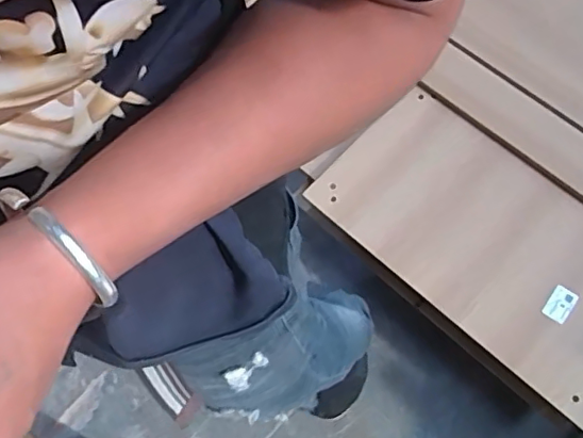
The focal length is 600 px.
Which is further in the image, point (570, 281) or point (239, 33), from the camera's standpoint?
point (570, 281)

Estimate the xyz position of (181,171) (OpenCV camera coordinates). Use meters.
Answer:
(-0.050, -0.021, 0.284)

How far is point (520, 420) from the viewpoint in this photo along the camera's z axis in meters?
1.08

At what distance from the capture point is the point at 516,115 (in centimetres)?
108.5

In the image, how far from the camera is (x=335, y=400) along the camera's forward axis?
1.12 metres

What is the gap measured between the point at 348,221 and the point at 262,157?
77.7cm

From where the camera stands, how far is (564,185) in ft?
3.37

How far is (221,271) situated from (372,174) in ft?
2.23

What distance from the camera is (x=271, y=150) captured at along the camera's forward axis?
0.988 ft

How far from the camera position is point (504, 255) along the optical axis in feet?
3.31

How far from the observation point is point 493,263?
1010 millimetres

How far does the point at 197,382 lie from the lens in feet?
1.83

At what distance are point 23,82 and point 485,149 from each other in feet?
3.07

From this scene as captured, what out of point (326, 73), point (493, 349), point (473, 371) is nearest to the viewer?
point (326, 73)

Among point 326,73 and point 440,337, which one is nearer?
point 326,73

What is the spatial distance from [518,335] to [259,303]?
646 mm

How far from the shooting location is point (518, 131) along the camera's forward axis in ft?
3.55

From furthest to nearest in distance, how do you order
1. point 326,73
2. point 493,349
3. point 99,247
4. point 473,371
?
point 473,371
point 493,349
point 326,73
point 99,247

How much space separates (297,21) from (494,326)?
0.79 metres

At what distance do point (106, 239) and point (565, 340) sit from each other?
35.36 inches

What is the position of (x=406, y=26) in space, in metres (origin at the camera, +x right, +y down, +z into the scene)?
(0.062, -0.102, 0.322)

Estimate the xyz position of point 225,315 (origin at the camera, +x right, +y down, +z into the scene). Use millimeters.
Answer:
(-52, 77, 474)

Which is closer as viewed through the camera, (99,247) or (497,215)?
(99,247)
